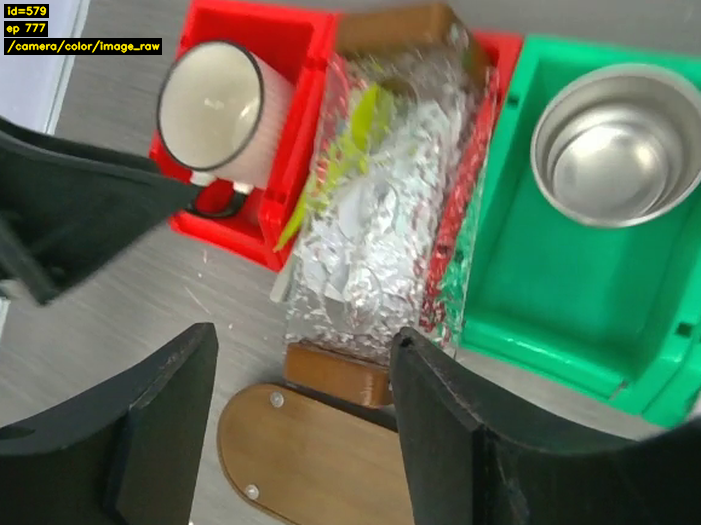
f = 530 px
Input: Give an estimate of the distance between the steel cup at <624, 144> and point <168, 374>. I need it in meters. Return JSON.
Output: {"answer_m": 0.327}
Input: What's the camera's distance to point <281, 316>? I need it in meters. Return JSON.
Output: {"answer_m": 0.431}
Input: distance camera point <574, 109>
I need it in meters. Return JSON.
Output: {"answer_m": 0.301}
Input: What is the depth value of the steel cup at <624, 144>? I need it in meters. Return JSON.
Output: {"answer_m": 0.337}
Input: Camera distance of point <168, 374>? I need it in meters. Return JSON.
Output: {"answer_m": 0.098}
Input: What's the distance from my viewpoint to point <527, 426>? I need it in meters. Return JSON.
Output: {"answer_m": 0.077}
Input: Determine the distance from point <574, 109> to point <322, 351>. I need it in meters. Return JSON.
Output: {"answer_m": 0.193}
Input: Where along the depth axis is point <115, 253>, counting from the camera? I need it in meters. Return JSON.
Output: {"answer_m": 0.238}
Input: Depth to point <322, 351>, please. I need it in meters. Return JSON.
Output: {"answer_m": 0.262}
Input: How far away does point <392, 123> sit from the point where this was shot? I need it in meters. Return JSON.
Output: {"answer_m": 0.285}
